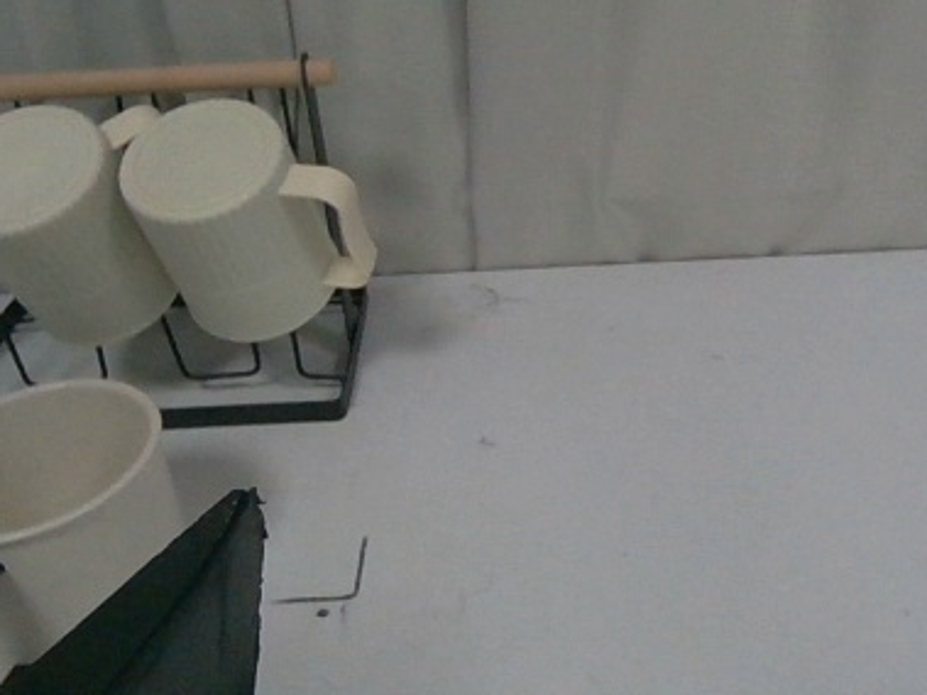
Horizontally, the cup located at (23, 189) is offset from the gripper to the left.
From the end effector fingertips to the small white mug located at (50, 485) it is 393 millimeters.
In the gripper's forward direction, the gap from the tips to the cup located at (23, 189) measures 309 millimeters.
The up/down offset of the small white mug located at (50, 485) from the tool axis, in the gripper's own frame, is 218 millimeters down.
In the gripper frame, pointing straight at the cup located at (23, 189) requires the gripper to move down.
